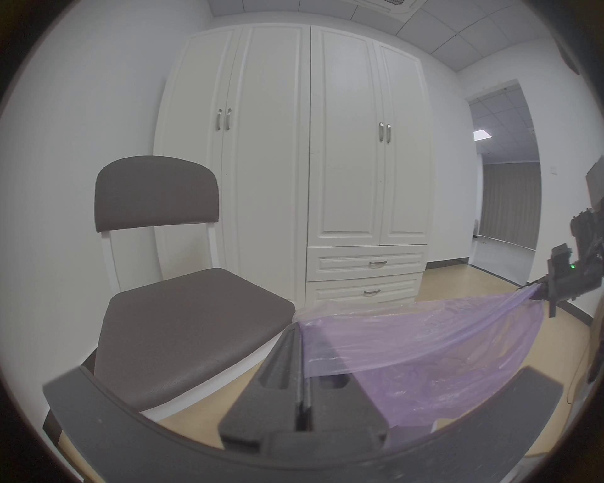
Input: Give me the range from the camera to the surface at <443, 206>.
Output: 144.4 centimetres
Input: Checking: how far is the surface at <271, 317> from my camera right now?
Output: 28.6 centimetres
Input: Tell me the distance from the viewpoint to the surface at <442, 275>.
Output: 138.9 centimetres
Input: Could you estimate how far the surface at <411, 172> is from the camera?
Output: 76.1 centimetres
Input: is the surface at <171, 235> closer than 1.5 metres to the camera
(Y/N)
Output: Y
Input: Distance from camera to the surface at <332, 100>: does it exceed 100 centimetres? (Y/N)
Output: N
